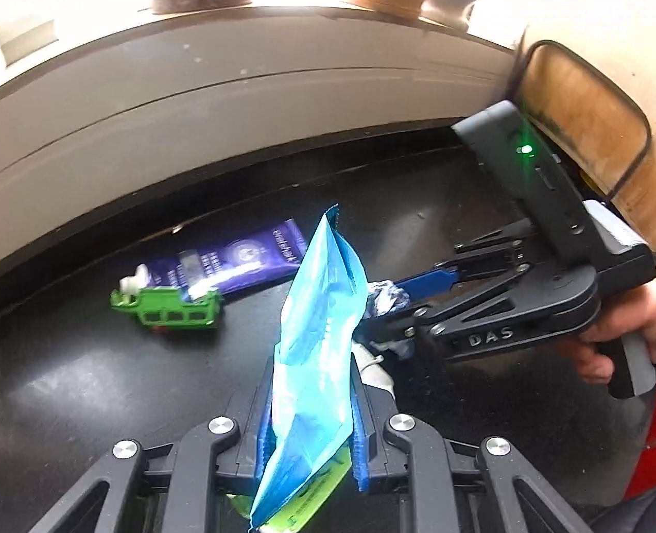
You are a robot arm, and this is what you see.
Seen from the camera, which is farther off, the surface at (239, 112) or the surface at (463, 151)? the surface at (463, 151)
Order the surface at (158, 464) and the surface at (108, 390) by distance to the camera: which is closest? the surface at (158, 464)
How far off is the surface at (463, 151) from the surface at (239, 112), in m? 0.343 meters
